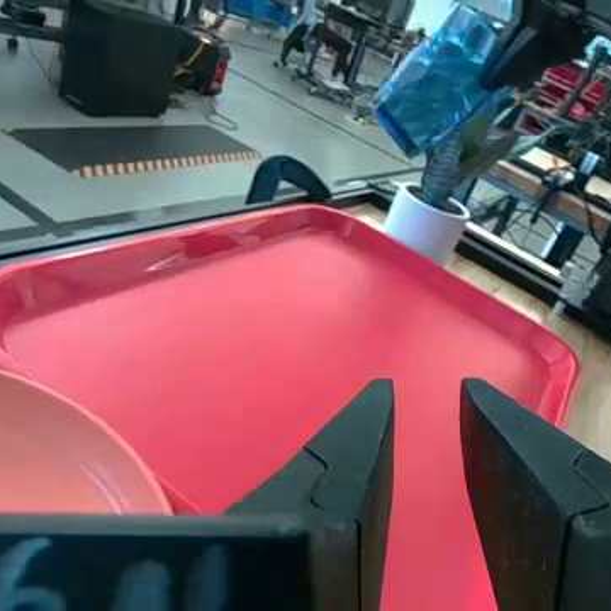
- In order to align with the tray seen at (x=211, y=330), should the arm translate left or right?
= left
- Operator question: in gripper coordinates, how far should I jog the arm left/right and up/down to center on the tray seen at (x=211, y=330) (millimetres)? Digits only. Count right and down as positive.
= -137, 96
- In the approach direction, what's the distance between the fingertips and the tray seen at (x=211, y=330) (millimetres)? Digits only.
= 277
